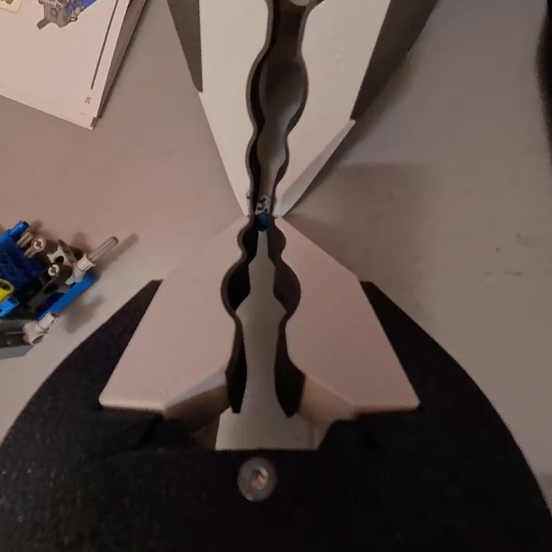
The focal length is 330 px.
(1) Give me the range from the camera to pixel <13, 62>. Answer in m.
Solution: ~0.165 m.
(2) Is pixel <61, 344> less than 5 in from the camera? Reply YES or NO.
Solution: NO.
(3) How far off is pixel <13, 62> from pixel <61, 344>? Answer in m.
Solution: ~0.157 m.
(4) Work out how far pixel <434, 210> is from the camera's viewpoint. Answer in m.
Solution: ~0.177 m.
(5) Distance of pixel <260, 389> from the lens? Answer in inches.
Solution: ~6.9 in.
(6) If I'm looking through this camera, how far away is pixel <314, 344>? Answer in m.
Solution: ~0.079 m.
